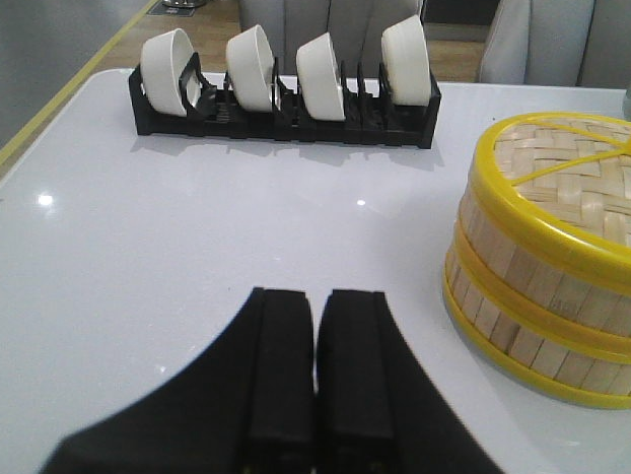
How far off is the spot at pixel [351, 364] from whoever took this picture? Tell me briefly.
Depth: 8.9 cm.
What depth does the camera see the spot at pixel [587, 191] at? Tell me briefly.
35.0 cm or so.
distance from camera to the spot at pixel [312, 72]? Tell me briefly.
About 62.5 cm.
